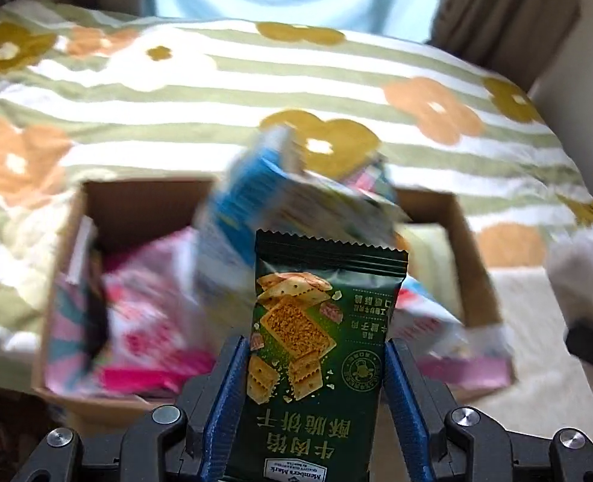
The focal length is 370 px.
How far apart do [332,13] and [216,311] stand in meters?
1.43

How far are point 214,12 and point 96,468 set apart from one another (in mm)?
1520

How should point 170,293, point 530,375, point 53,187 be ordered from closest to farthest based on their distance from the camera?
point 170,293 < point 530,375 < point 53,187

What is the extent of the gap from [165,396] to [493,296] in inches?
9.40

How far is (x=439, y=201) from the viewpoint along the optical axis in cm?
30.7

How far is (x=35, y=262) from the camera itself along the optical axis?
0.48 m

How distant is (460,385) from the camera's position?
8.43 inches

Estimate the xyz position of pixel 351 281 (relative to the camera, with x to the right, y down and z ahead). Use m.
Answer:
(0.017, 0.012, 0.115)

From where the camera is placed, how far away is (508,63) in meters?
1.21

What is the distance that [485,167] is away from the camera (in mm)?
824

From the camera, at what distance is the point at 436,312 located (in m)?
0.18

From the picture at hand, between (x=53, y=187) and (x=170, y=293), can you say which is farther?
(x=53, y=187)

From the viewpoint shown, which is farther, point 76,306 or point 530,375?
point 530,375

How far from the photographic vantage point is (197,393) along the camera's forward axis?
0.08 meters

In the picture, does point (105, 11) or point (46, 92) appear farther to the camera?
point (105, 11)

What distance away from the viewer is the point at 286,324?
0.361ft

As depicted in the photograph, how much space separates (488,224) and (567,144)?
2.700 feet

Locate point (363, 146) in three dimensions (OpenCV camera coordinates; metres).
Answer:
(0.141, -0.202, 0.767)

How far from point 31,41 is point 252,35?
2.185ft

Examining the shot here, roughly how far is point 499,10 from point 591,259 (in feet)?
4.62

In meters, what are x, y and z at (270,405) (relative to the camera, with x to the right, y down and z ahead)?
(-0.008, 0.049, 0.104)

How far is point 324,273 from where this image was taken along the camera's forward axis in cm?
11.7

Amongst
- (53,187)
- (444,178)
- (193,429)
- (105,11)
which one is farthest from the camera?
(105,11)
